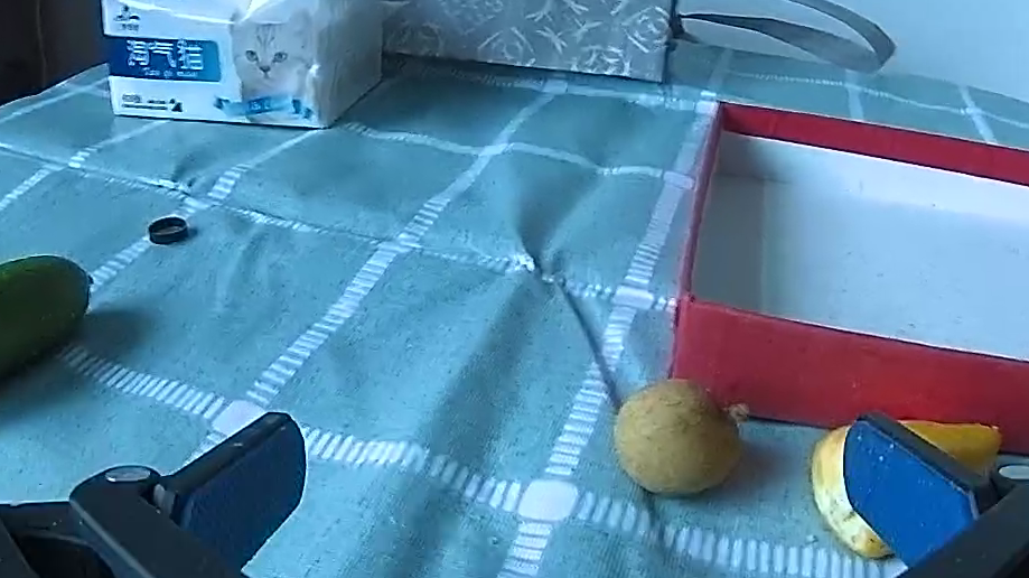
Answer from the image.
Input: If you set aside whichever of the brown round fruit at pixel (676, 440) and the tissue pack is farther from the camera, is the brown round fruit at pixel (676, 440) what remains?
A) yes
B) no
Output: A) yes
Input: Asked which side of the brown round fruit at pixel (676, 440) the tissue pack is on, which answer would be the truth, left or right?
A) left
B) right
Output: A) left
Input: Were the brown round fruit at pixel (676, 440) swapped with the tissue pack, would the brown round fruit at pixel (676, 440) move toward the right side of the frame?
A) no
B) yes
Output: A) no
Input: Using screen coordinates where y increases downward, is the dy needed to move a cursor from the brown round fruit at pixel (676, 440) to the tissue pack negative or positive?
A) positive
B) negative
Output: B) negative
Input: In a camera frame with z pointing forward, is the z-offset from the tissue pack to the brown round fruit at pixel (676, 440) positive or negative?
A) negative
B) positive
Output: A) negative
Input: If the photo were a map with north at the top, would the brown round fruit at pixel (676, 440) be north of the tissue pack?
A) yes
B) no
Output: B) no
